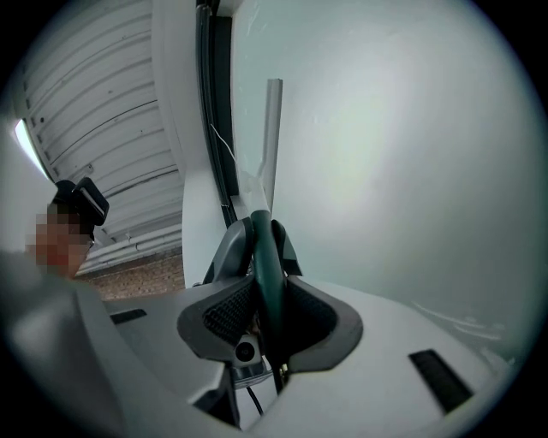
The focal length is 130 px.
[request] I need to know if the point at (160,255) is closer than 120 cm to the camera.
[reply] no
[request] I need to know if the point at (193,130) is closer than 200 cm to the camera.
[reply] yes
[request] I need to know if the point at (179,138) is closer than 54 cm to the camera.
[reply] no
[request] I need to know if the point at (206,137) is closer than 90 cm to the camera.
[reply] yes
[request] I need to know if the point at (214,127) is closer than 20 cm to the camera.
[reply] no
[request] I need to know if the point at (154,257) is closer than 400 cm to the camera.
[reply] yes
